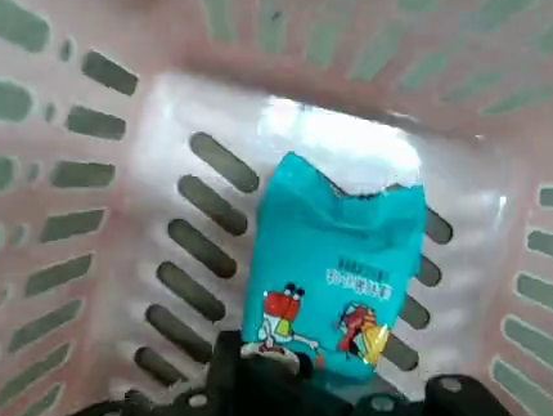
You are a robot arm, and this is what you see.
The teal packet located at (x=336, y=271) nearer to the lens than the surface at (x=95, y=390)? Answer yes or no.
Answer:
yes
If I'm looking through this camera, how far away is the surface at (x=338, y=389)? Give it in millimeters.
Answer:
143 mm or so.
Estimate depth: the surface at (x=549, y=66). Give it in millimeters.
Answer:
125 mm.
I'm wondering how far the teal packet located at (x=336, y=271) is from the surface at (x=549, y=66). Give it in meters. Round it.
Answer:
Somewhere around 0.08 m.
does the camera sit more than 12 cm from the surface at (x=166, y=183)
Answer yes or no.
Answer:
yes
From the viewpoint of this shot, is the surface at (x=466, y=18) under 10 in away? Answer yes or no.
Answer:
yes
